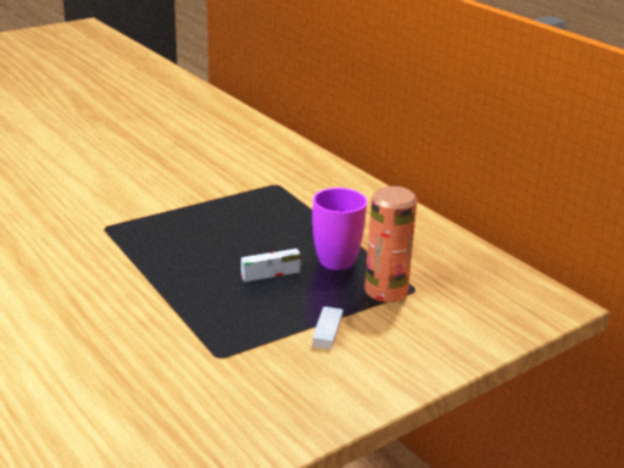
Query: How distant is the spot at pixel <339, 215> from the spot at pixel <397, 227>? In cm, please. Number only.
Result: 9.3
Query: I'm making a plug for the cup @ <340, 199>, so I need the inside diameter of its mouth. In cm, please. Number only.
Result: 6.3
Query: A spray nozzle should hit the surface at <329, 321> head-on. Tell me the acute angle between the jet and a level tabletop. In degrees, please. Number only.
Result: 90
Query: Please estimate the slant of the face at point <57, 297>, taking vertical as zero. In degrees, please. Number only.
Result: 90
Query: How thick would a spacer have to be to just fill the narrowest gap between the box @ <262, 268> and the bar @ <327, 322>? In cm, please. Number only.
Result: 9.8
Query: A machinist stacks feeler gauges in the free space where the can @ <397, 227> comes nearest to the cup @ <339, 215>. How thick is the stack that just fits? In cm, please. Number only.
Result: 3.2
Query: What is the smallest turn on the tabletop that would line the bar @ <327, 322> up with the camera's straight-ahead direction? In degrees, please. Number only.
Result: 11
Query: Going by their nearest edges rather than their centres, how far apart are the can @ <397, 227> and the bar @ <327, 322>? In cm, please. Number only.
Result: 5.4
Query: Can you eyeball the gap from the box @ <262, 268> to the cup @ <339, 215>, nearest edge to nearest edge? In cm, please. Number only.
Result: 2.5
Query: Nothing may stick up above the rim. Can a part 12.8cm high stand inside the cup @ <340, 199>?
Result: no
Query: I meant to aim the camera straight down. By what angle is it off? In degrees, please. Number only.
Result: 61
